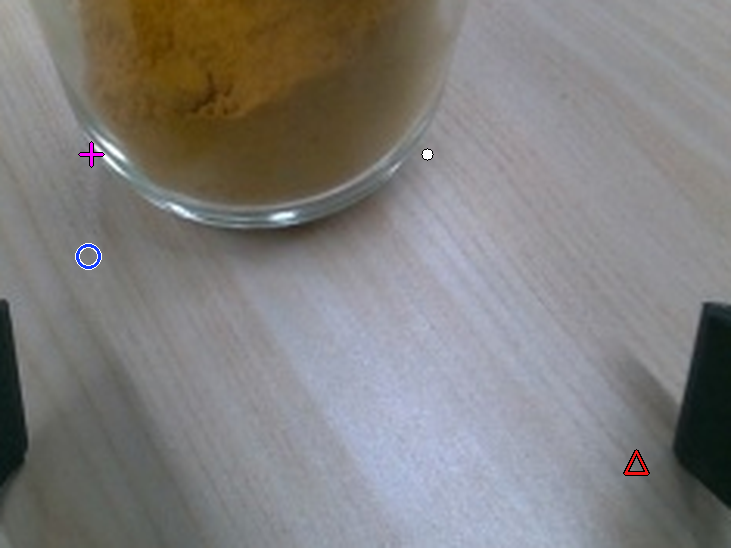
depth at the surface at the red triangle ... 125 millimeters
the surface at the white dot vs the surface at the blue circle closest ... the surface at the blue circle
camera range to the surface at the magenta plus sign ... 143 millimeters
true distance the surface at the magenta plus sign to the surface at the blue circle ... 26 millimeters
